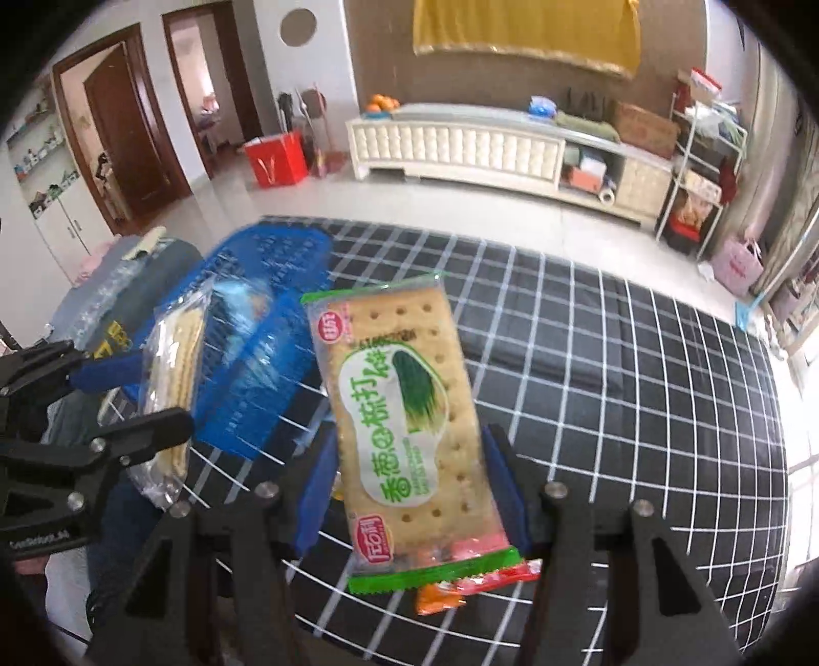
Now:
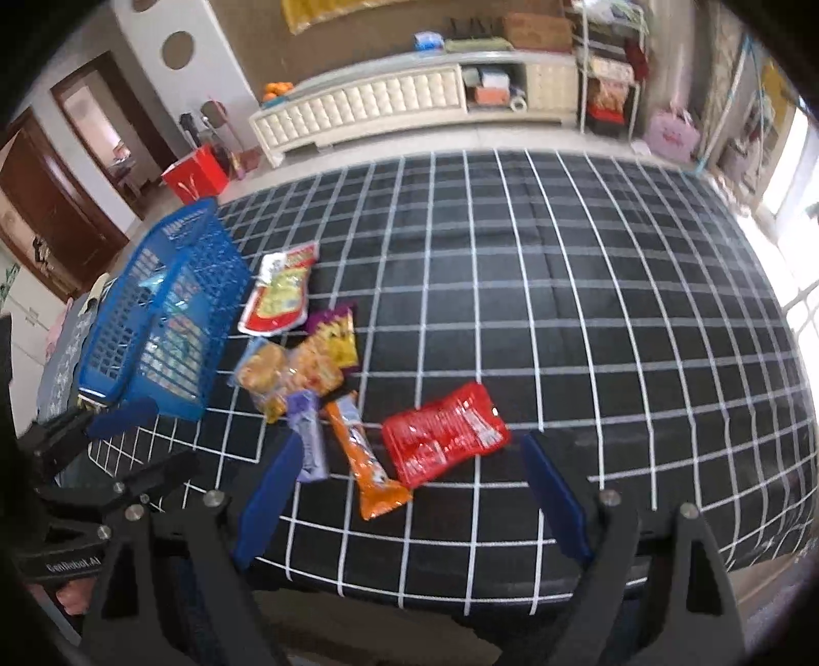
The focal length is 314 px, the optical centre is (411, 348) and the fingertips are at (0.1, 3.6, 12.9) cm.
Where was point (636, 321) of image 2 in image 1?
[672, 488]
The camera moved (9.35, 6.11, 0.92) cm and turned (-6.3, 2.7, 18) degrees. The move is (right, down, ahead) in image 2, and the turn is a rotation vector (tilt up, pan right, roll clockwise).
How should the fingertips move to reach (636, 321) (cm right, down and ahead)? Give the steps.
Match in image 1: (672, 488)
Lens distortion: too large to triangulate
Depth by eye: about 25.3 cm
Right of the camera: about 22.4 cm
Down from the camera: about -2.7 cm
Offset = (right, down, depth) - fingertips = (22.4, -2.7, 25.3) - (0.1, 3.6, 12.9) = (22.3, -6.3, 12.4) cm
If I closed now, would that point be between the fingertips? no
